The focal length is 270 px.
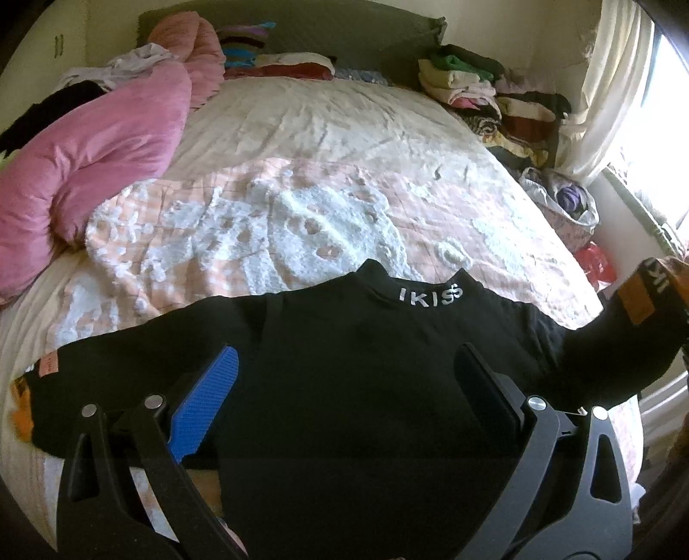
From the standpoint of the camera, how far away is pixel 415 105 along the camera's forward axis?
103.5 cm

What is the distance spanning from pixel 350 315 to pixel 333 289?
3.3 centimetres

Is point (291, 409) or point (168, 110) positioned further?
point (168, 110)

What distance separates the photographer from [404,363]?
9.37 inches

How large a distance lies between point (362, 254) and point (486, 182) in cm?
49.7

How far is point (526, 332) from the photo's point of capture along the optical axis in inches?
11.44

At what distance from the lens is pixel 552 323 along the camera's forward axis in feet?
1.02

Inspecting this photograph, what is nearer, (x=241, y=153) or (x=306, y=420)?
(x=306, y=420)

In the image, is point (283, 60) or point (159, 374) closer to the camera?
point (159, 374)

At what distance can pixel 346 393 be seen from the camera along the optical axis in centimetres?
20.6

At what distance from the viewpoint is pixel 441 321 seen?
0.920 ft

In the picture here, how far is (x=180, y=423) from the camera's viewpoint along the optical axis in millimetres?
58

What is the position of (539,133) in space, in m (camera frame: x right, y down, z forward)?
(1.278, -0.920, 1.193)

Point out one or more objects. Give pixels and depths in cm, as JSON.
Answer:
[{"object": "bed", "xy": [345, 129], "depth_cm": 64.9}]

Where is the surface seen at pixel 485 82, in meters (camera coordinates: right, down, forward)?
(0.810, -1.096, 1.052)

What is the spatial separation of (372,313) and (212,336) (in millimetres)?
156

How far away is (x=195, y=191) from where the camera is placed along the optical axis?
1.166 ft

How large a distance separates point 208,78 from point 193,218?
2.899ft
